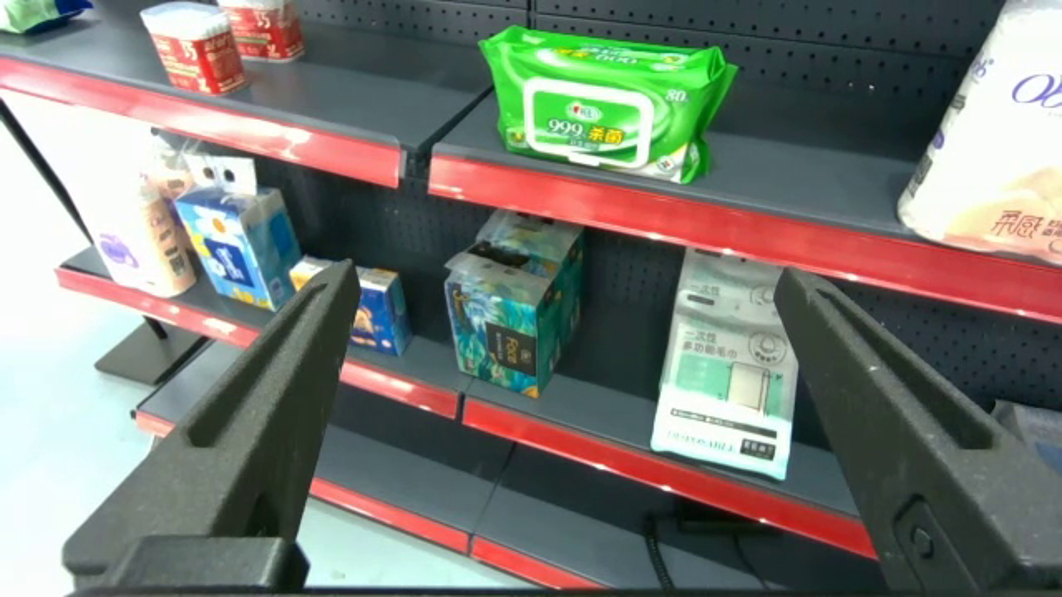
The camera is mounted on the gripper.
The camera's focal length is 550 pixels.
If the green wipes pack @ <606, 101> and the white pack @ <983, 196> exchange spots in this image, where does the white pack @ <983, 196> sit relative to the green wipes pack @ <606, 101>, left or right? -> Left
For someone standing across from the camera and looking straight back at it, is the white pack @ <983, 196> to the left or right of the green wipes pack @ <606, 101>? -> Left
